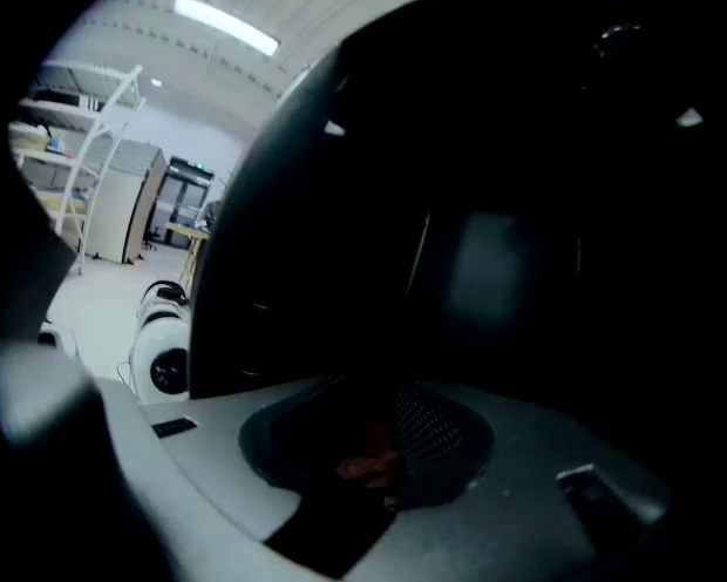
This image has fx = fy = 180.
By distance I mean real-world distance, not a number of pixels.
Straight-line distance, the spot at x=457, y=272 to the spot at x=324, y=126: 0.282 m.
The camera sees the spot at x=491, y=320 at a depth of 0.235 m.
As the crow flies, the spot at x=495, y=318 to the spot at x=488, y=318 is 0.011 m.
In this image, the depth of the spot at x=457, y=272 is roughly 0.276 m.
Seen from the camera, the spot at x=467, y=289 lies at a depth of 0.264 m.
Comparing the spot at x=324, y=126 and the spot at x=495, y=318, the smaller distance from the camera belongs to the spot at x=324, y=126.
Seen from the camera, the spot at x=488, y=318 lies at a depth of 0.239 m.
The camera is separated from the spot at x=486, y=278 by 0.248 m.
